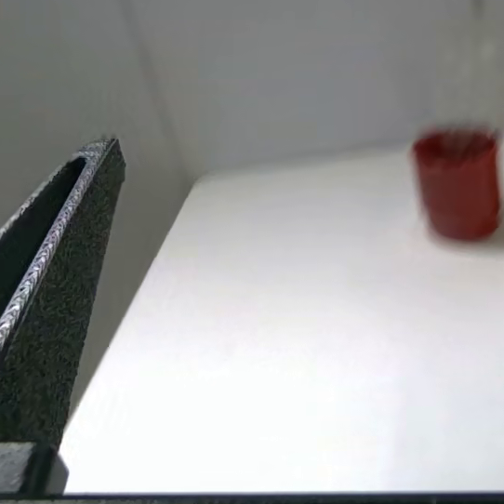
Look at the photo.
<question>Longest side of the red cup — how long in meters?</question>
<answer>~0.11 m.</answer>
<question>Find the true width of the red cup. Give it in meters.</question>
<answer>~0.07 m.</answer>
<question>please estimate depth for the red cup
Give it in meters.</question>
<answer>~0.54 m.</answer>
